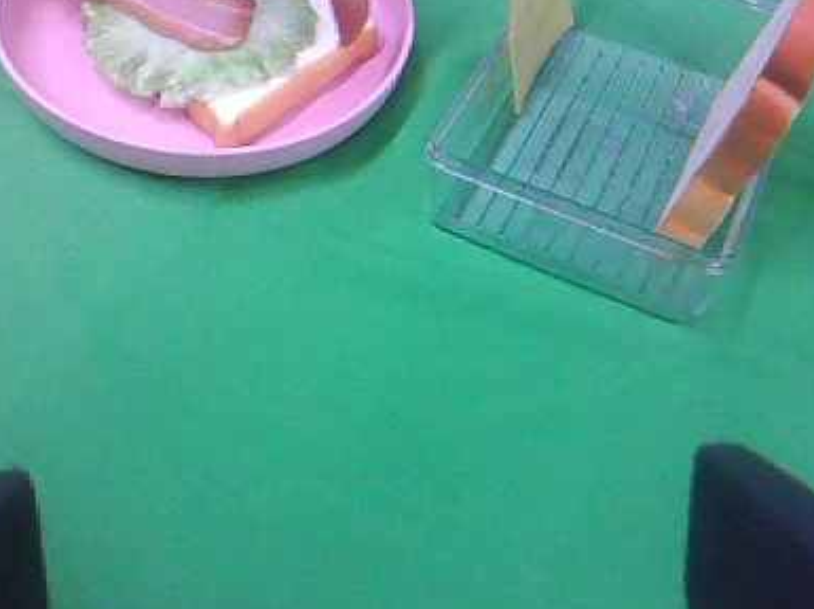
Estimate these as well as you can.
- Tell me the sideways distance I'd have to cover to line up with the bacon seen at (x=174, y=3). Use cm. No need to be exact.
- Roughly 8 centimeters left.
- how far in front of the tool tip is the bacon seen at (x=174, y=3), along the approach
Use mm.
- I'd say 423 millimeters.
